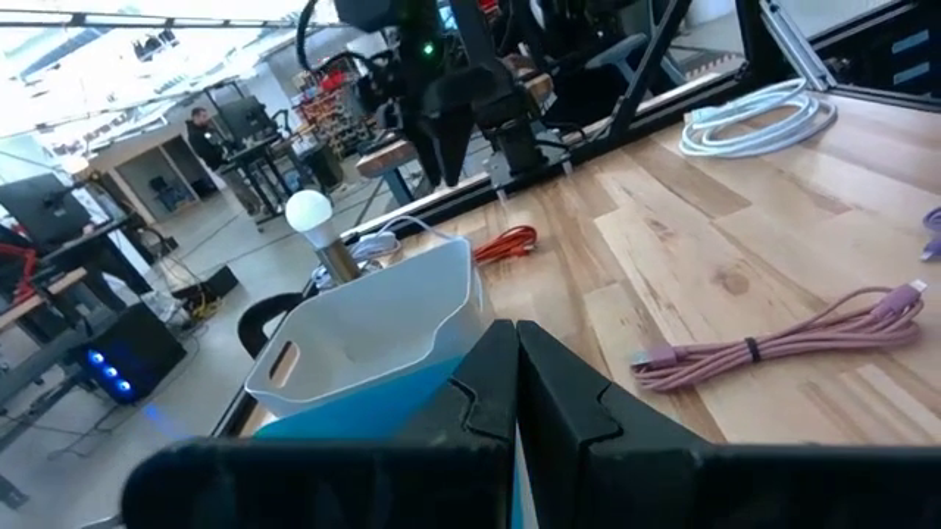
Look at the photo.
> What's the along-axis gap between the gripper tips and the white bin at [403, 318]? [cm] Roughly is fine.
approximately 35 centimeters
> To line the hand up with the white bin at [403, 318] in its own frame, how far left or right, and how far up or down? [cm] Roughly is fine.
9 centimeters left and 16 centimeters down
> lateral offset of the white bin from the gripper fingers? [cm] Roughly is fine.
9 centimeters left
